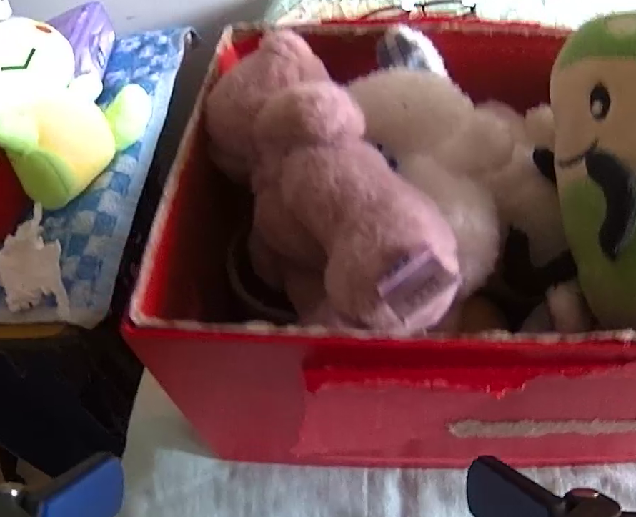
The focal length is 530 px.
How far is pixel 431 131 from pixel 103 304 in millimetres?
258

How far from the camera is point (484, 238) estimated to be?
0.576ft

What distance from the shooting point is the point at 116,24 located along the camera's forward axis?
65.5 centimetres

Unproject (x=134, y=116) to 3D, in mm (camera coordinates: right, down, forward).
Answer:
(-152, -122, 419)

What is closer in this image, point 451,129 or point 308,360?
point 308,360

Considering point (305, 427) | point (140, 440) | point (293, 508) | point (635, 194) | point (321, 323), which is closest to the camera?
point (635, 194)

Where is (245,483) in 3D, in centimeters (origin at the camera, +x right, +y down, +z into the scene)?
(-3.5, 10.9, 24.0)

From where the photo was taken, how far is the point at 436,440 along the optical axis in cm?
20.2

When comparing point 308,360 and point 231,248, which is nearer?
point 308,360

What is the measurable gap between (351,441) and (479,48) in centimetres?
20.7

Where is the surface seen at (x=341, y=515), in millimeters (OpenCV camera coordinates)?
(12, 119, 227)

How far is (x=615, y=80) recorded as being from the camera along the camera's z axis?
0.519 ft

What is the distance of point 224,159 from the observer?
223 mm

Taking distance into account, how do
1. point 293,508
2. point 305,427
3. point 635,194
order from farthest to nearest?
point 293,508 > point 305,427 > point 635,194

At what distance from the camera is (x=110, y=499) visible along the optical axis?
112 mm

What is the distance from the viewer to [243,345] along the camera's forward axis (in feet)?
0.495

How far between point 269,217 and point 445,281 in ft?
0.254

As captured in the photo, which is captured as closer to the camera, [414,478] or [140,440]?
[414,478]

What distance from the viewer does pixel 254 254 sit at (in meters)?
0.231

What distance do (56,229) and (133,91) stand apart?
13.1 centimetres

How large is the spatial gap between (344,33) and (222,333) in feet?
0.597

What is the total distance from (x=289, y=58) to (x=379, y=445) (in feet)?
0.543

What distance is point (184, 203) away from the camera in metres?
0.197
